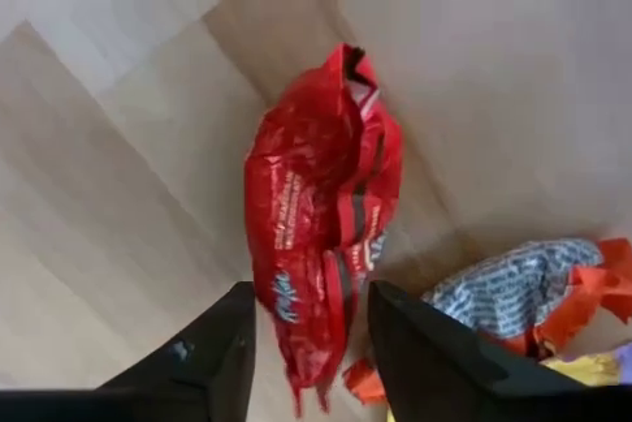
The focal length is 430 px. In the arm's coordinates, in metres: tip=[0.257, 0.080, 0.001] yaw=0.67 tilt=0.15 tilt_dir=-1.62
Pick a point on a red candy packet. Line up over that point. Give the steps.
Red candy packet: at (317, 223)
Spot straight below the gripper: (323, 304)
Error right in the image ~ -0.002 m
Error up in the image ~ 0.027 m
Image right, in the arm's axes = (cos(yaw), sin(yaw)) = (cos(0.67), sin(0.67)) = (0.784, 0.621)
Image up, in the arm's axes = (-sin(yaw), cos(yaw)) = (-0.621, 0.784)
Move = error right * image right + error up * image up = -0.002 * (0.784, 0.621) + 0.027 * (-0.621, 0.784) = (-0.018, 0.020) m
Target = tip + move = (0.257, 0.080) + (-0.018, 0.020) = (0.239, 0.100) m
Distance to move = sqrt((-0.018)**2 + 0.020**2) = 0.027 m
Lined up to begin with (within 0.02 m)? 0.027 >= 0.02, so no
